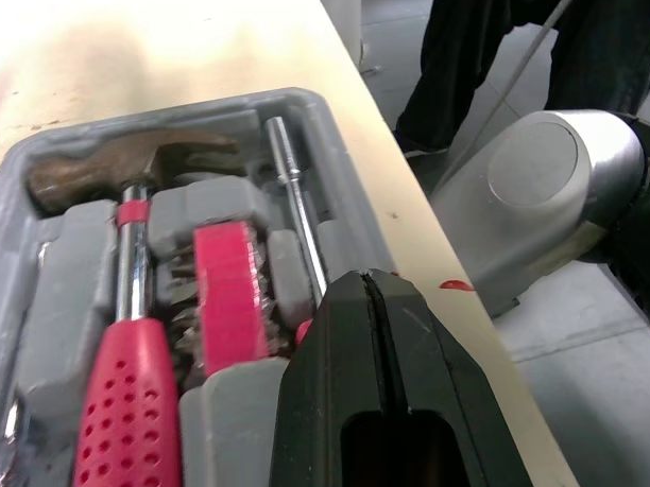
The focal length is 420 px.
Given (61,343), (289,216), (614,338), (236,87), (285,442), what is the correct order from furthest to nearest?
(614,338), (236,87), (289,216), (61,343), (285,442)

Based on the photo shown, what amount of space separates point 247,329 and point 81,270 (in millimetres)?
54

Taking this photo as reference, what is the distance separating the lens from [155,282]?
0.380 ft

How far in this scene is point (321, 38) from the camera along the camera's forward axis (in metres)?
0.216

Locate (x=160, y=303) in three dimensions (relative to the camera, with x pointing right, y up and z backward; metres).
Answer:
(-0.045, -0.017, -0.113)

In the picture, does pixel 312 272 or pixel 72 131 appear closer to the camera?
pixel 312 272

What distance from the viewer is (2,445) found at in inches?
3.63

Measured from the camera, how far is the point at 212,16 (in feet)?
0.773

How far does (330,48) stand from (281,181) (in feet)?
0.351

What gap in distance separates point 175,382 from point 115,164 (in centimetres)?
7.8

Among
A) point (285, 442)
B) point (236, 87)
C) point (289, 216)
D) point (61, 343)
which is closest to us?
point (285, 442)

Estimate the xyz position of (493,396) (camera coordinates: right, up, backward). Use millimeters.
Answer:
(25, -23, -61)

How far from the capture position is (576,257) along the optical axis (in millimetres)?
261

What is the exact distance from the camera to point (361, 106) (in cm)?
17.7

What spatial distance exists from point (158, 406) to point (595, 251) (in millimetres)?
266

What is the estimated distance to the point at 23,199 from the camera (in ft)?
0.445

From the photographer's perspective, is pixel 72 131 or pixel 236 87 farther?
pixel 236 87

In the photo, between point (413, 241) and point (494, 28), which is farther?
point (494, 28)

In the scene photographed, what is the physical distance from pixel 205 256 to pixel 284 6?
18.9cm

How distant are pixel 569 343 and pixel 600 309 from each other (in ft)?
0.349

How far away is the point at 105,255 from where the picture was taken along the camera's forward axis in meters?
0.120

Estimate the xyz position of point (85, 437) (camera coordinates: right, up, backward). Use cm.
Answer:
(-5.1, -4.2, -8.8)

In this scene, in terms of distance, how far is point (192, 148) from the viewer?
0.146 m
